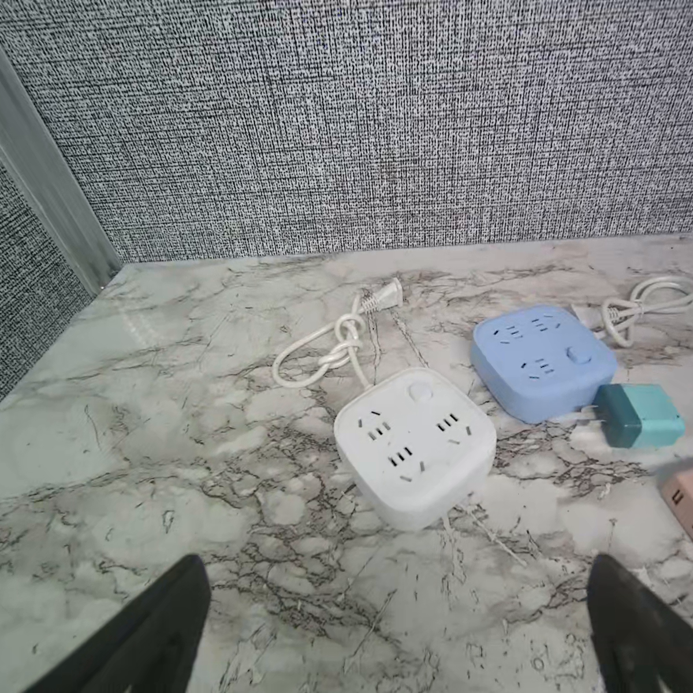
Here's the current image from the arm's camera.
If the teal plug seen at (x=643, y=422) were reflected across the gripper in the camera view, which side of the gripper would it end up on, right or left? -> left
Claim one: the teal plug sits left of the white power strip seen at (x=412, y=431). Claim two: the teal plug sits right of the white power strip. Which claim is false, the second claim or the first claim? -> the first claim
